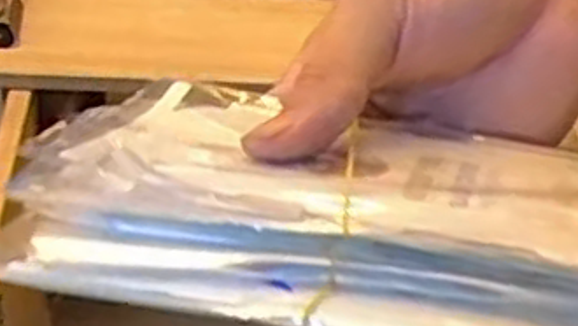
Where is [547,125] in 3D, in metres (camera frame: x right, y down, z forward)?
(0.087, -0.013, 0.375)

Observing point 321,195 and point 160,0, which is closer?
point 321,195

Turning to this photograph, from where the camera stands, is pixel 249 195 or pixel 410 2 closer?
pixel 249 195

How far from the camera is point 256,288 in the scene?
278 millimetres

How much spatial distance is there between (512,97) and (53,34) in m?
0.553

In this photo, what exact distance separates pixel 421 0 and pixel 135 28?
546 mm

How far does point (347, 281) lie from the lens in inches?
11.08

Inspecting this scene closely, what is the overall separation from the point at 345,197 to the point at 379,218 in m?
0.014

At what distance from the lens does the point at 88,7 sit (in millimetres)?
877

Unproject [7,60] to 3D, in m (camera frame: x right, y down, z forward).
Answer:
(-0.220, -0.080, 0.841)

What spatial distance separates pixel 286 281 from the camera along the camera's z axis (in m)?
0.280

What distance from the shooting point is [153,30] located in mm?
873

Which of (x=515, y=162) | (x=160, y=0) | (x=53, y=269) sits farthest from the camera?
(x=160, y=0)

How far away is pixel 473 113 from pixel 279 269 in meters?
0.117

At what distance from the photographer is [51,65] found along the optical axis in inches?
33.31

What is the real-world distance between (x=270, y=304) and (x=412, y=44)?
11.9cm

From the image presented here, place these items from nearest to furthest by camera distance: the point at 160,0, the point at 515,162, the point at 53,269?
the point at 53,269
the point at 515,162
the point at 160,0

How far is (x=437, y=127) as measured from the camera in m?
0.369

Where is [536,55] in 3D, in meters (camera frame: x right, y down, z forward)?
(0.082, -0.036, 0.369)

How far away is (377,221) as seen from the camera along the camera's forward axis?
0.922 feet

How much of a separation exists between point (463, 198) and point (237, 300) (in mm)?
73

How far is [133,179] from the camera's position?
29.4 cm

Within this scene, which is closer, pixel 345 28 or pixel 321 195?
pixel 321 195
